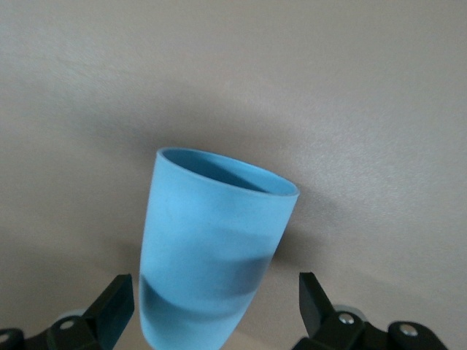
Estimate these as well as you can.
(1) Is 4.6 centimetres more than the distance from the fingertips to the small light-blue tapered plastic cup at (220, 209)?
Solution: no
